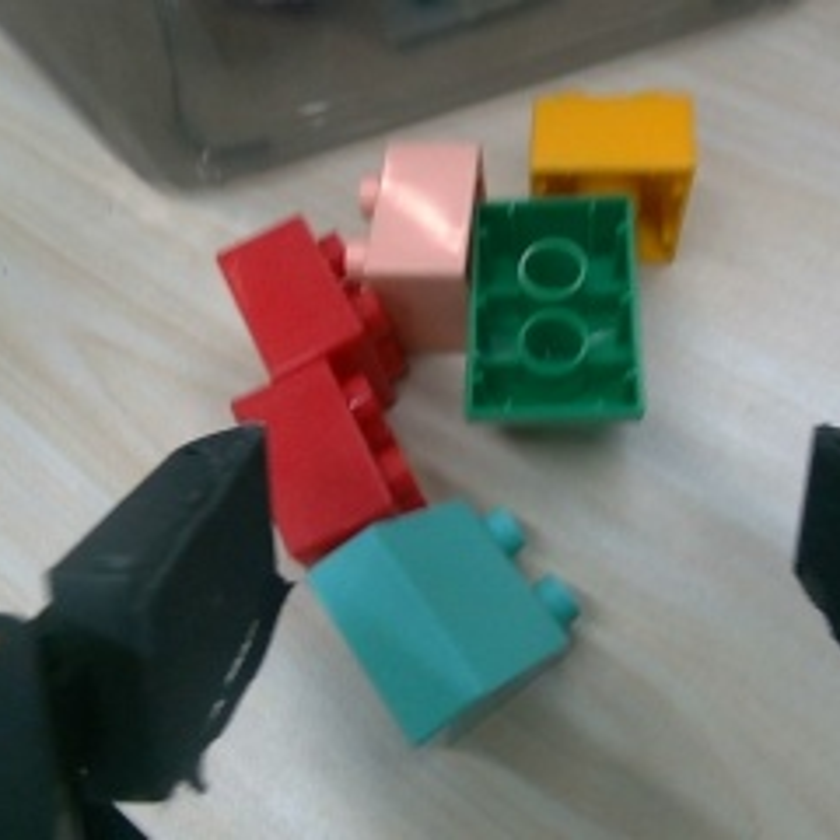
To pass between the pink brick at pixel (425, 229) and the orange brick at pixel (617, 155) without going around either, which side of the orange brick at pixel (617, 155) should the fingers skim past, right or left?
Answer: left
Which way should the wrist shift in the image, left or right, to go from hovering above the teal brick at pixel (439, 617) to hovering above the orange brick at pixel (617, 155)?
Answer: right
If you cropped rows off the bottom of the photo one at a time, which of the teal brick at pixel (439, 617) or the orange brick at pixel (617, 155) would disappear first?
Answer: the teal brick
Is the pink brick at pixel (425, 229)'s pixel column index in the image higher than the green brick at pixel (554, 313)'s?
Answer: no
